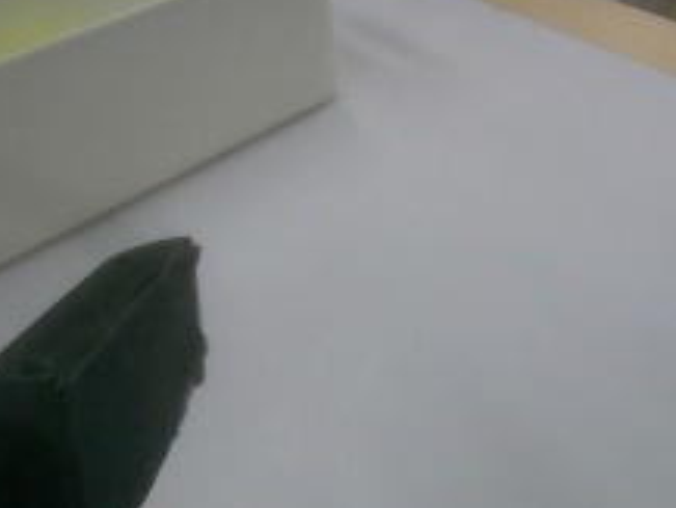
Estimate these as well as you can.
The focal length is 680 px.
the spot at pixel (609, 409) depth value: 9.3 inches.
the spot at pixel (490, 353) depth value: 10.3 inches.
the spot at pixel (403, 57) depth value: 17.1 inches.
